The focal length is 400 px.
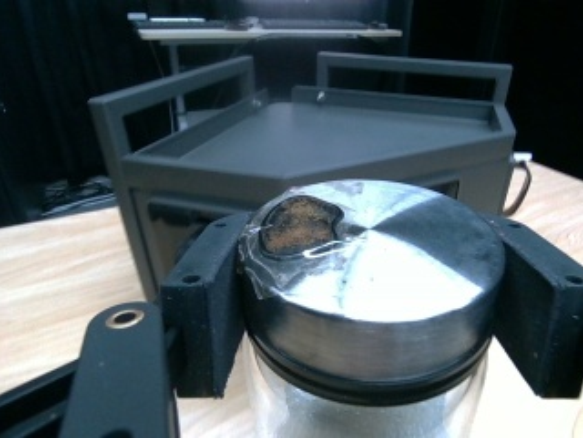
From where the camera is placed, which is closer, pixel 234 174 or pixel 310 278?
pixel 310 278

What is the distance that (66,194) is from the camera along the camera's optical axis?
2.07 metres

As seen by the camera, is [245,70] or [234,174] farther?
[245,70]

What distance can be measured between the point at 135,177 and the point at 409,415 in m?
0.19

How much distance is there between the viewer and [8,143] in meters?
1.53

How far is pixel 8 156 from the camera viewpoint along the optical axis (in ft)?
4.89

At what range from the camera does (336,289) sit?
7.2 cm

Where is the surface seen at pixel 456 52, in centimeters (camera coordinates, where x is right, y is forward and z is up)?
(58.8, 136.4, 59.5)

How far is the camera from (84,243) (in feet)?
1.26

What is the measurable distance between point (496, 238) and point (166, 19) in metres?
2.06

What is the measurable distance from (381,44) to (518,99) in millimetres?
663

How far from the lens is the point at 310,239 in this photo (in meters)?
0.08

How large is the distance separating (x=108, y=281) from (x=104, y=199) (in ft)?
6.09

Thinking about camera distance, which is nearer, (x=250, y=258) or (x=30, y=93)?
(x=250, y=258)

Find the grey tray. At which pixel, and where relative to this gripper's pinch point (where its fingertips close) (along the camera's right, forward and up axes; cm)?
(319, 145), offset (0.3, 18.7, 6.3)

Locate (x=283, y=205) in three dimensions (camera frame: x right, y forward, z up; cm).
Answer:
(-0.2, 9.6, 0.3)

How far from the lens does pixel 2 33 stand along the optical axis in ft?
5.80

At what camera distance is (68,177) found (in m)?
2.14
